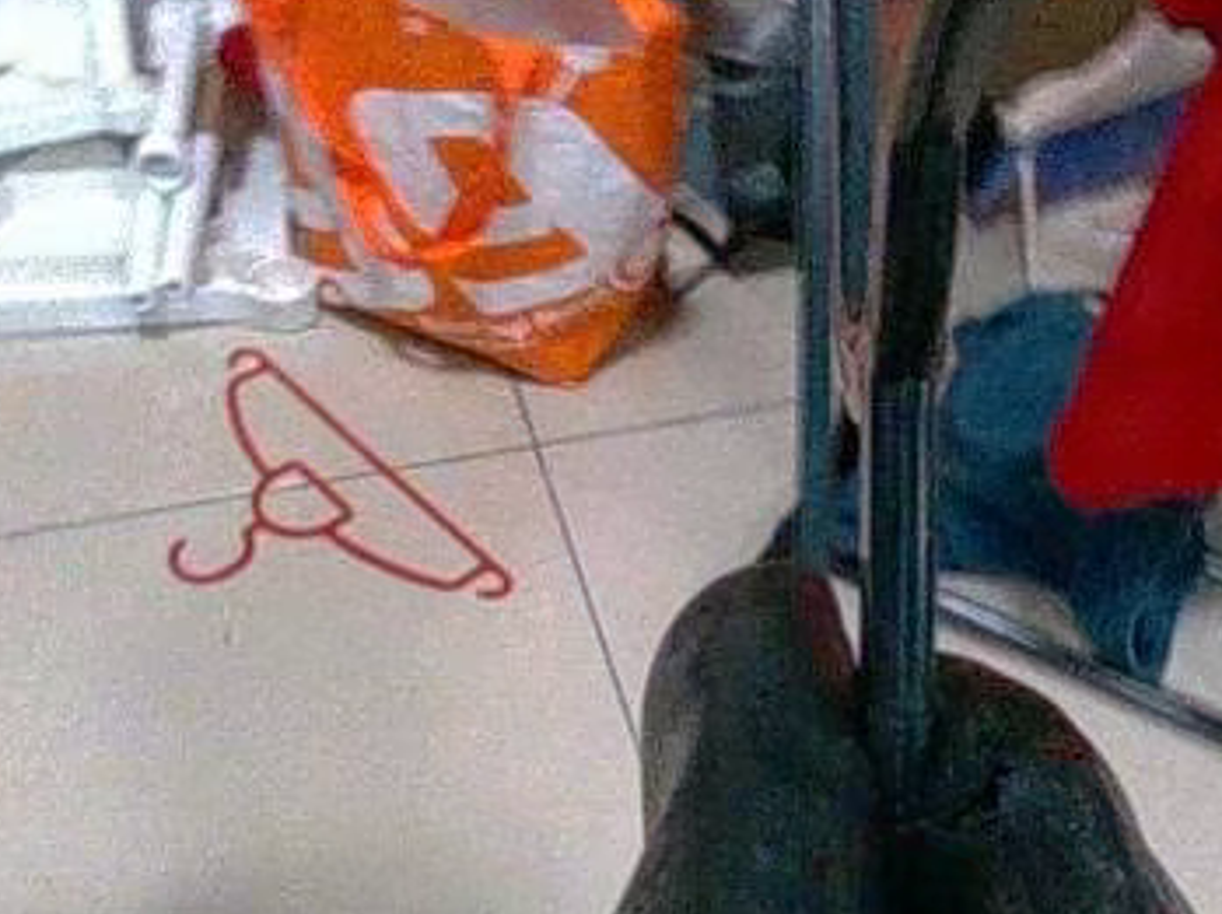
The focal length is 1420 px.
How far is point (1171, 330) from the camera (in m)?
0.751
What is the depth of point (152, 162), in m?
1.134
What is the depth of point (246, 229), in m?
1.175
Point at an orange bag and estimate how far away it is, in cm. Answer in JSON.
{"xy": [470, 92], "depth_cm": 91.6}
